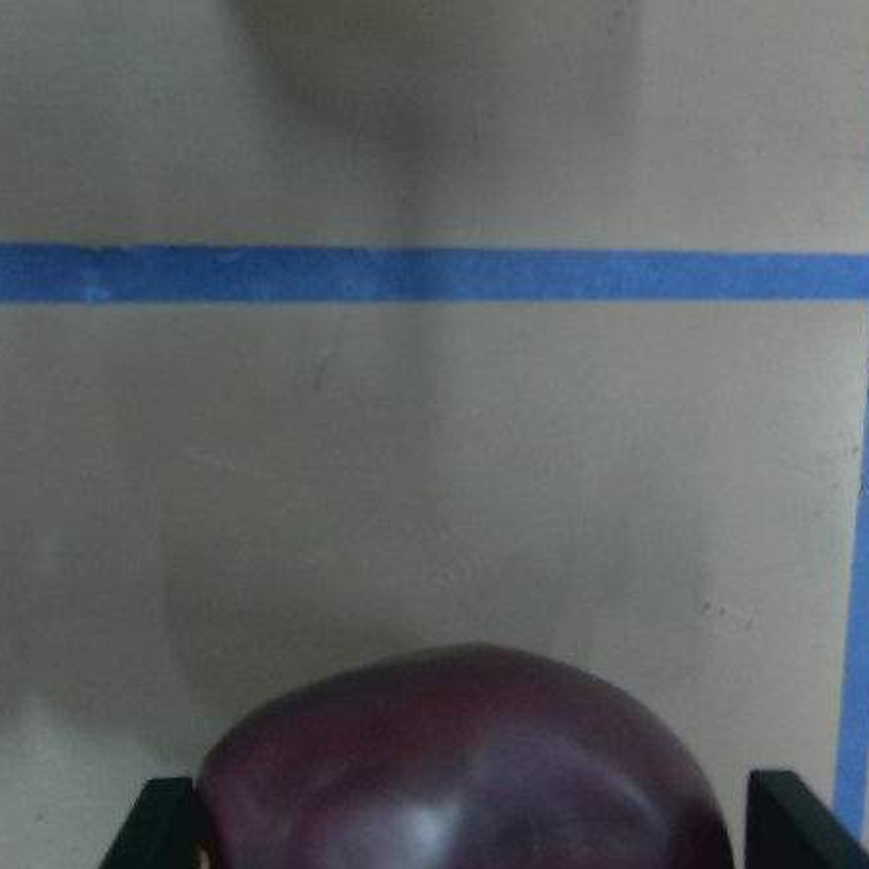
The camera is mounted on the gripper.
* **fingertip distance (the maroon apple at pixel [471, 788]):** 22 millimetres.
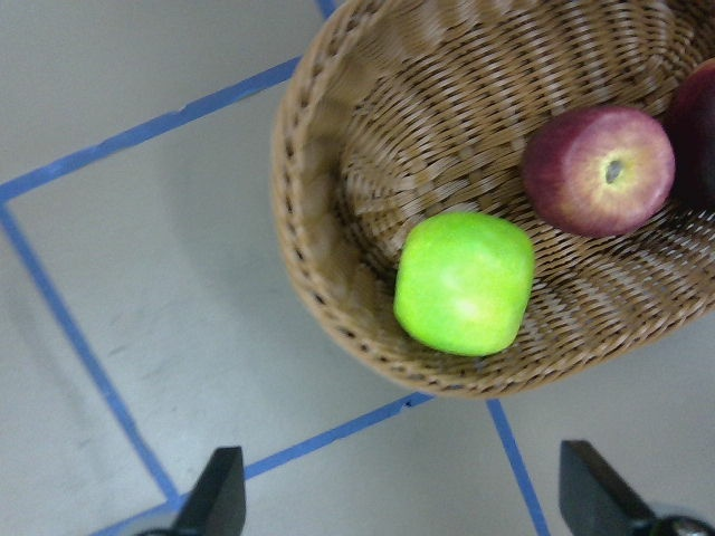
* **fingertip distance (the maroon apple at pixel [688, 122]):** 276 millimetres.
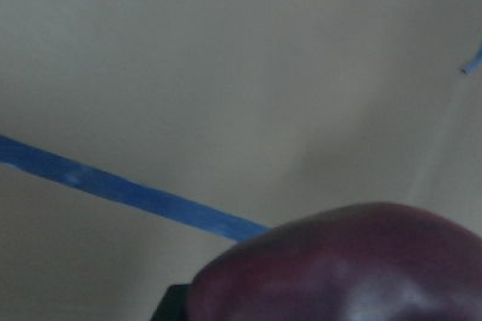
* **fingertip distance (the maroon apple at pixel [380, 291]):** 32 millimetres.
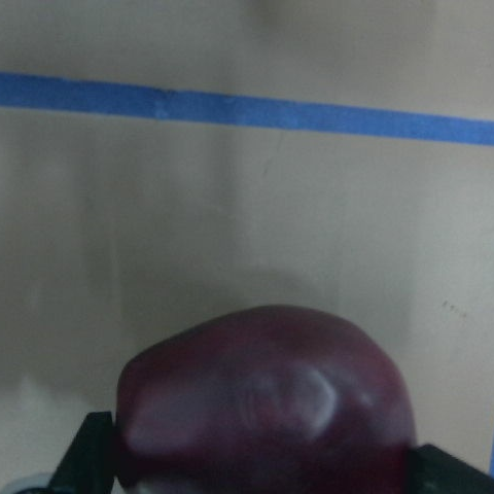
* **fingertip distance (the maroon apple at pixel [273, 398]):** 24 millimetres.
